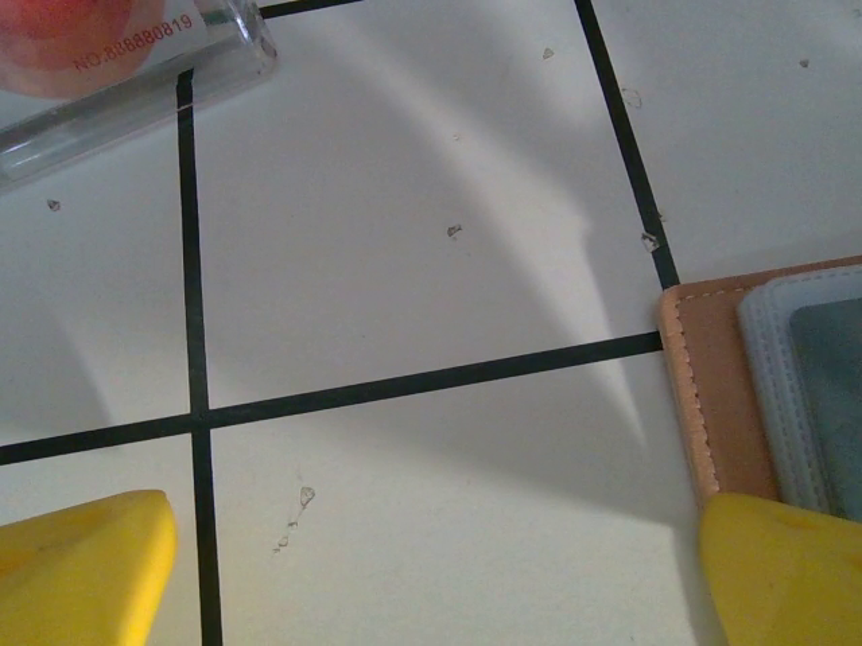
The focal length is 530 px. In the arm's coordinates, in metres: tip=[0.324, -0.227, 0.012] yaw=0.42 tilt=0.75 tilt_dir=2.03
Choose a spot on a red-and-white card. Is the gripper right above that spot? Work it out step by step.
Red-and-white card: pixel (121, 67)
Going straight down, the gripper lands at: (437, 517)
Gap right in the picture ≈ -0.069 m
Gap up in the picture ≈ 0.095 m
Picture right, in the arm's axes = (cos(yaw), sin(yaw)) = (cos(0.42), sin(0.42)) = (0.913, 0.408)
Picture up, in the arm's axes = (-sin(yaw), cos(yaw)) = (-0.408, 0.913)
Move = gap right × picture right + gap up × picture up = -0.069 × (0.913, 0.408) + 0.095 × (-0.408, 0.913) = (-0.102, 0.059) m
New position = tip + move = (0.324, -0.227) + (-0.102, 0.059) = (0.222, -0.168) m
Distance to move = √((-0.102)² + 0.059²) = 0.118 m
Lined up (within 0.02 m)? 0.118 ≥ 0.02, so no
